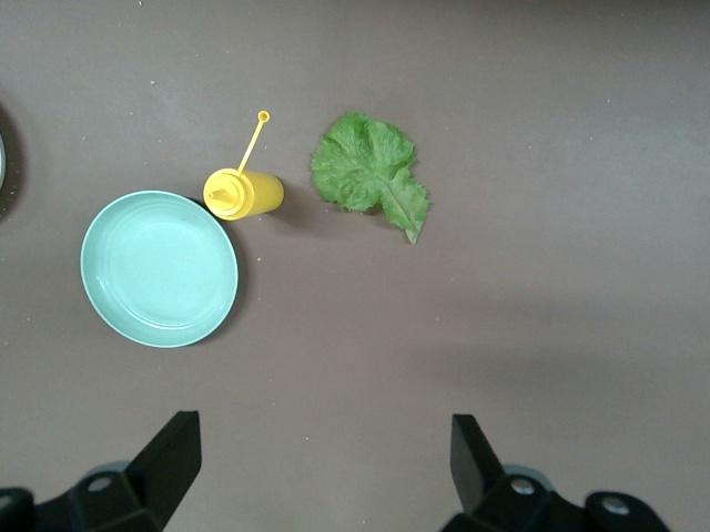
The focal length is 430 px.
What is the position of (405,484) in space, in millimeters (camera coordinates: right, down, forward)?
(67, 304, 598)

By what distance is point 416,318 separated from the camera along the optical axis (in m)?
0.555

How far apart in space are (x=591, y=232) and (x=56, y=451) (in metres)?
0.789

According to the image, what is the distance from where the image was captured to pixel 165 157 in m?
0.531

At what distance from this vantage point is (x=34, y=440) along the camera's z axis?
0.607 m

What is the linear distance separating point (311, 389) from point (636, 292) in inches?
17.23

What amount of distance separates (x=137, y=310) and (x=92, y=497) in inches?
20.03

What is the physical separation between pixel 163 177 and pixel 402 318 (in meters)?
0.350

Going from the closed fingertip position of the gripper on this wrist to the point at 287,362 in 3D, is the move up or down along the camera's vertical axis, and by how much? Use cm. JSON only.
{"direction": "down", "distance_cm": 6.7}

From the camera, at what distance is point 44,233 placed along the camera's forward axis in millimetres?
553

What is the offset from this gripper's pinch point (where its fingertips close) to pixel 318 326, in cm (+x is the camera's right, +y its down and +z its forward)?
(-4.0, 1.7, 39.8)

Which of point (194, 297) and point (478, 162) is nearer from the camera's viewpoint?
point (478, 162)

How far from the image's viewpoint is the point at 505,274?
54.1 cm

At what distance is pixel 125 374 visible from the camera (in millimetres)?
585

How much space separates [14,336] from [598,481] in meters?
0.824

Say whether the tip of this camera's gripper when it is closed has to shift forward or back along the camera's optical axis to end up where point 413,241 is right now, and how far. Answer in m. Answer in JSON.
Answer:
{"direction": "forward", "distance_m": 0.372}

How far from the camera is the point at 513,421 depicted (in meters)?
0.575

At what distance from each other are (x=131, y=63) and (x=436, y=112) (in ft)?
1.219

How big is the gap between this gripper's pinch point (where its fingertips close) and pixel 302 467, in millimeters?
492

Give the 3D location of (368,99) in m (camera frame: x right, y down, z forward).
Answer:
(0.013, -0.201, 0.511)

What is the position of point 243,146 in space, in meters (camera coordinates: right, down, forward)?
(-0.140, -0.149, 0.525)

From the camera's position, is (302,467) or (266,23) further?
(302,467)

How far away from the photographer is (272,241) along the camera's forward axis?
545 millimetres

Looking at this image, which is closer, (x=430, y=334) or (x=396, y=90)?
(x=396, y=90)

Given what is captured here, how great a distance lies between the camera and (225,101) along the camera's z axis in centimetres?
51.6
